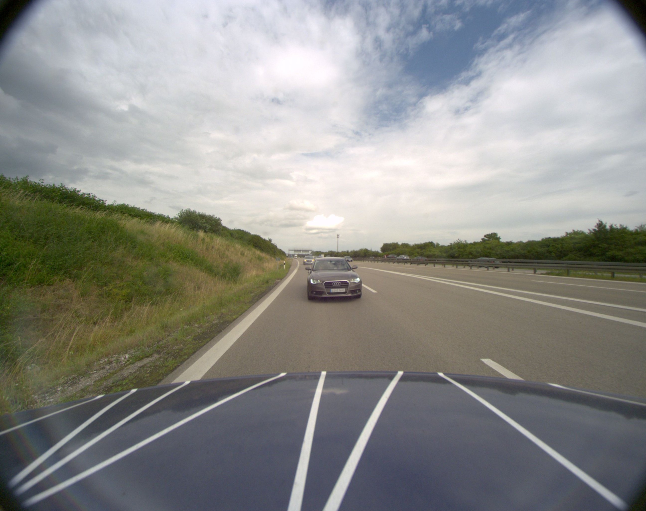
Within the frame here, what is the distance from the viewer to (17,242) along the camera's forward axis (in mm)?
7055

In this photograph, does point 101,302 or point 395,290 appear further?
point 395,290

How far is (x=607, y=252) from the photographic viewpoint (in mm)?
26328

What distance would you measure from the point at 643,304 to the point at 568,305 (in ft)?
7.63

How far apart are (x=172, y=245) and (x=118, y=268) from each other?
25.4ft

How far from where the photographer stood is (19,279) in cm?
587

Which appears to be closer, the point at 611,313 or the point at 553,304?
the point at 611,313

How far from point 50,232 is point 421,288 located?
14353 millimetres

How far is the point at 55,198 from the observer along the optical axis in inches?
646

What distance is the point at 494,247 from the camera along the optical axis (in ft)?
142

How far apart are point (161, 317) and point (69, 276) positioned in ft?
9.47

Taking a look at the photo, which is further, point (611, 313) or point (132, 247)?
point (132, 247)

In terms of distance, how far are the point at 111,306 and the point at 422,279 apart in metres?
14.6

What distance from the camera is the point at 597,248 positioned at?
1101 inches

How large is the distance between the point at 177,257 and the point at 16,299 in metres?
8.49

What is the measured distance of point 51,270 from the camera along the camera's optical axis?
6571 millimetres

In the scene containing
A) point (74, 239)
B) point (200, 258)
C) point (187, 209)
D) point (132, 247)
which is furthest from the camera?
point (187, 209)

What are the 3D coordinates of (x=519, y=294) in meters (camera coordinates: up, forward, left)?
(-1.39, 8.81, -7.56)

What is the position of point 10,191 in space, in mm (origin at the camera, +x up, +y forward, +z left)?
(4256, 14667, 20291)

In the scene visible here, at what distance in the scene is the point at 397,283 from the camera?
12792mm

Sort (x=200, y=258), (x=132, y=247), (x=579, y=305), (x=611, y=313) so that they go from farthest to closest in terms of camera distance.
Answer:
1. (x=200, y=258)
2. (x=132, y=247)
3. (x=579, y=305)
4. (x=611, y=313)

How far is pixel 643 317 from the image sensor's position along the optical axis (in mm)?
5412

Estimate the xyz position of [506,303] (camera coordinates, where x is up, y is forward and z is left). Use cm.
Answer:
(-146, 728, -584)
